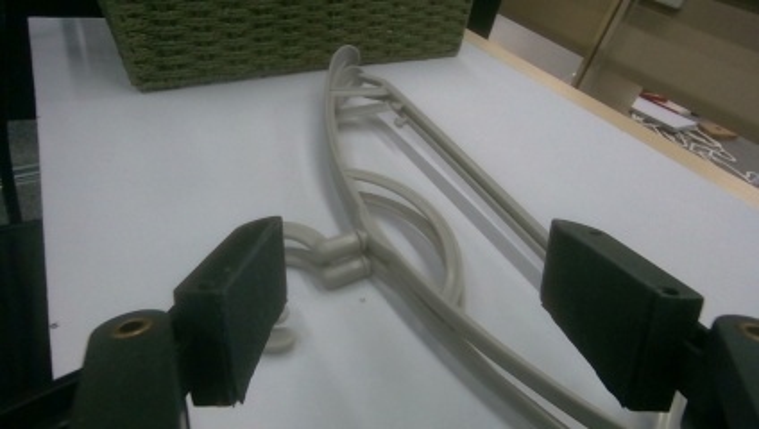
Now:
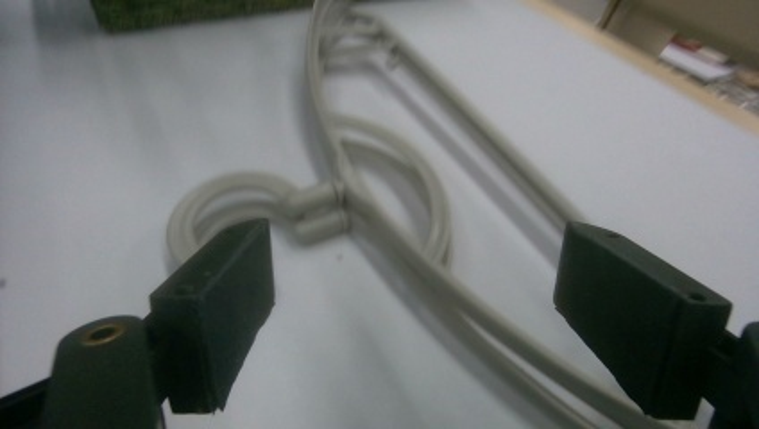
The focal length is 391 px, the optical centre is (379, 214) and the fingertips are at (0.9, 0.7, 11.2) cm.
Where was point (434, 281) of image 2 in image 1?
[449, 318]
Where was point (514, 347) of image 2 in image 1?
[518, 375]
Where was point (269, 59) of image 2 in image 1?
[285, 116]
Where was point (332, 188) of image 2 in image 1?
[356, 237]
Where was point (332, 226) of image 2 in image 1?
[355, 271]
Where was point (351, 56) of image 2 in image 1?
[361, 114]
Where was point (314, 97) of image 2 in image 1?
[333, 151]
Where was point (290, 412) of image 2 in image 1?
out of view
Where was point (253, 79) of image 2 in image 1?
[272, 135]
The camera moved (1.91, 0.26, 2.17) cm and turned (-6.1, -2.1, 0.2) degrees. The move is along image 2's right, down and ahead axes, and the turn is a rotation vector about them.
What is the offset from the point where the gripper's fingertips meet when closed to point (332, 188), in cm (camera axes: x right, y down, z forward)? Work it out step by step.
Same point in image 1: (356, 237)
Lens distortion: small
Without the rotation = (356, 237) rotated by (6.1, 2.1, -0.2) degrees = (370, 195)
Disparity in x = 370 - 332 = 38 px
Pixels from centre = 370 - 379 = -9 px
Depth = (focal length * move right - pixels from centre * move ahead) / disparity = (391 * 1.91 - (-9) * 2.17) / 38 = (746.81 - (-19.53)) / 38 = 766.34 / 38 = 20.2 cm
Right of the camera = (x - centre x) * depth / focal length = (332 - 379) * 20.2 / 391 = -2.4 cm
Down from the camera = (y - centre y) * depth / focal length = (188 - 214) * 20.2 / 391 = -1.3 cm
Offset = (right, down, depth) - fingertips = (-2.4, -1.3, 20.2) - (0.9, 0.7, 11.2) = (-3.3, -2.0, 9.0) cm
Is that point where the fingertips would close? no
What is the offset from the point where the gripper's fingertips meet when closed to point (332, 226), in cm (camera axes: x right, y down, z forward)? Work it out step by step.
Same point in image 1: (355, 271)
Lens distortion: small
Without the rotation = (355, 271) rotated by (6.1, 2.1, -0.2) degrees = (370, 229)
Disparity in x = 370 - 332 = 38 px
Pixels from centre = 370 - 379 = -9 px
Depth = (focal length * move right - pixels from centre * move ahead) / disparity = (391 * 1.91 - (-9) * 2.17) / 38 = (746.81 - (-19.53)) / 38 = 766.34 / 38 = 20.2 cm
Right of the camera = (x - centre x) * depth / focal length = (332 - 379) * 20.2 / 391 = -2.4 cm
Down from the camera = (y - centre y) * depth / focal length = (226 - 214) * 20.2 / 391 = 0.6 cm
Offset = (right, down, depth) - fingertips = (-2.4, 0.6, 20.2) - (0.9, 0.7, 11.2) = (-3.3, -0.1, 9.0) cm
Is that point where the fingertips would close? no
